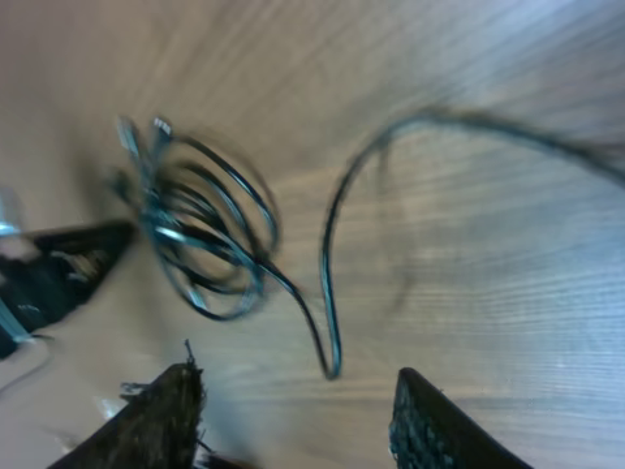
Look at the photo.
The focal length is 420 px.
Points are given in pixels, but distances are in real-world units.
The straight-line distance between point (365, 188) and point (34, 61) is 357 millimeters.
Of point (344, 218) and point (180, 276), the one in front from the camera's view is point (344, 218).
The segment joining point (57, 335) and point (344, 218) has a length of 905 millimeters.
Point (365, 188) lies at roughly 233 millimeters from the camera.
Of point (34, 61) and point (57, 335), the more distant from the viewpoint is point (57, 335).
Measured from the camera, point (443, 287) is 235 millimeters away.
